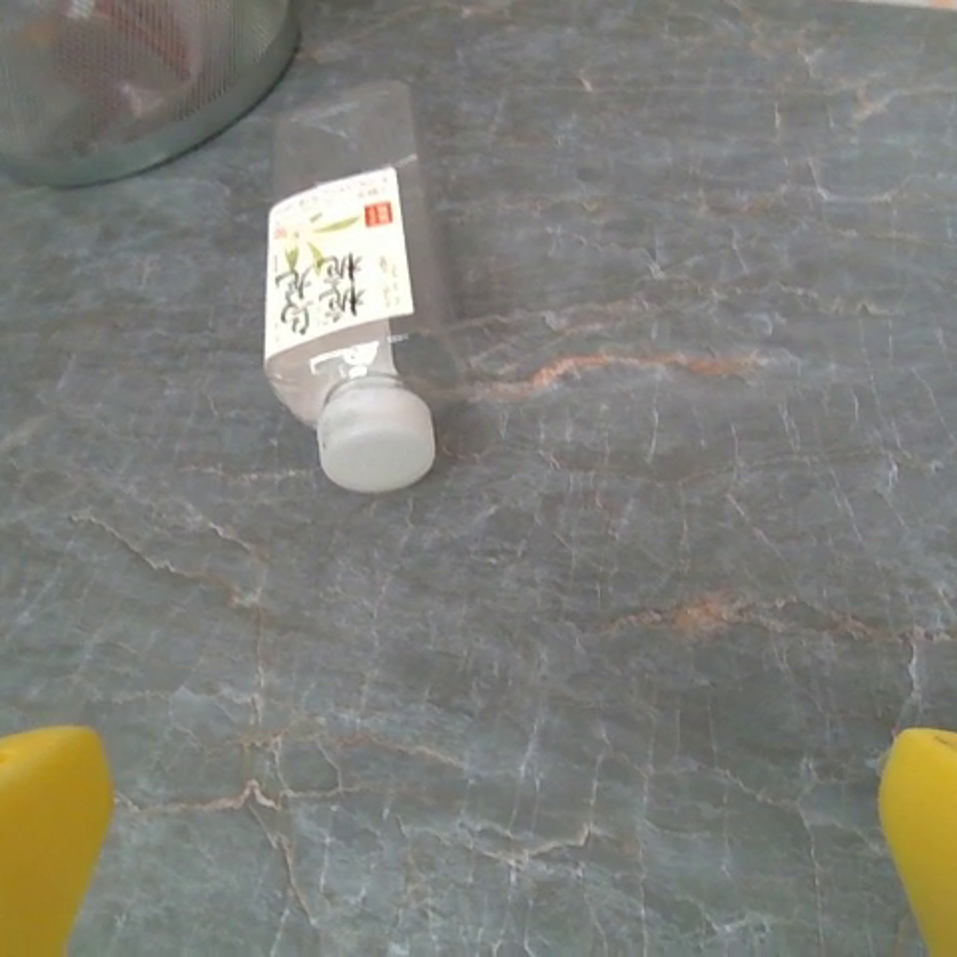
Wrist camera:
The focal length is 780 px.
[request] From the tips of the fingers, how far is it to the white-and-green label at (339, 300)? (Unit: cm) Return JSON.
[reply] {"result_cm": 21.7}
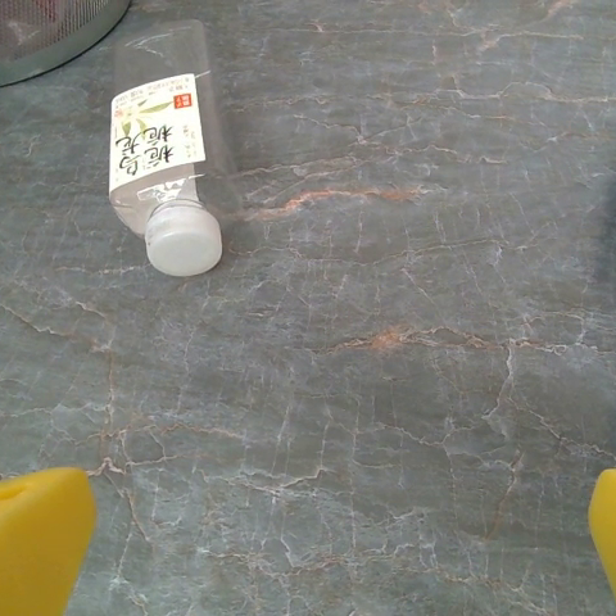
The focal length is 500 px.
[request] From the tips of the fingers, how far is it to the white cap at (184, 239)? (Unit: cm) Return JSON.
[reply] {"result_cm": 20.0}
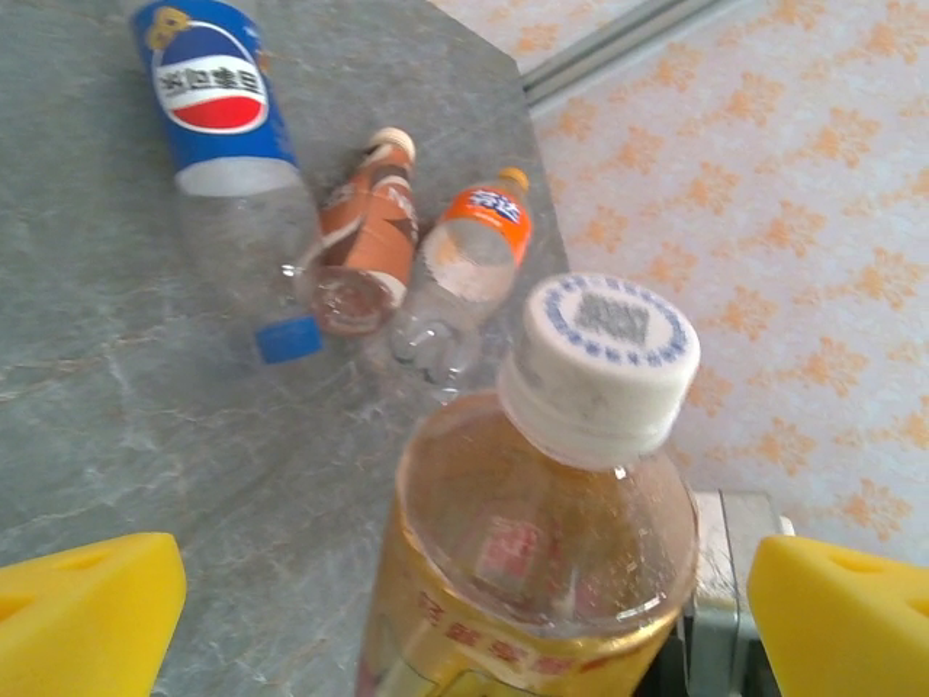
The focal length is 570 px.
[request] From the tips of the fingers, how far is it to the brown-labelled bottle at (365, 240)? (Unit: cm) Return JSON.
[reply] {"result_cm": 23.2}
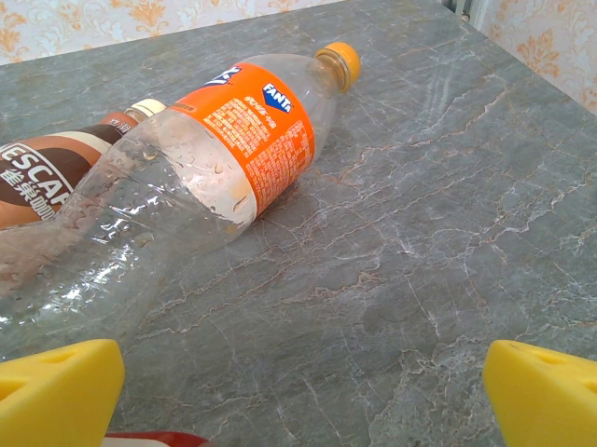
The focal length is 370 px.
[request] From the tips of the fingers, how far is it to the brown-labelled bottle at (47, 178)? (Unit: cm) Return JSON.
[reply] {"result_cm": 15.8}
